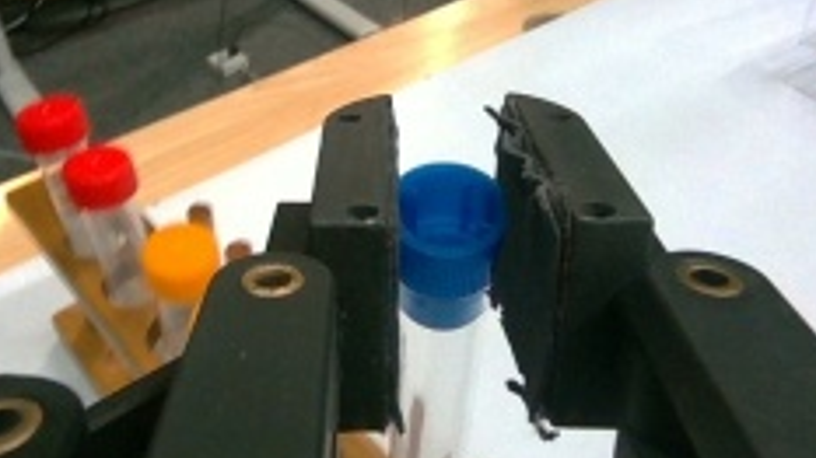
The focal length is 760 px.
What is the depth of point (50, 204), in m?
0.28
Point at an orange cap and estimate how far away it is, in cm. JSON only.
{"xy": [180, 249], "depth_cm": 20.6}
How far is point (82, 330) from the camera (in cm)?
32.5
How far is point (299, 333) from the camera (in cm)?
6.4
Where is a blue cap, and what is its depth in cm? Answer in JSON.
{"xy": [450, 194], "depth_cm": 9.8}
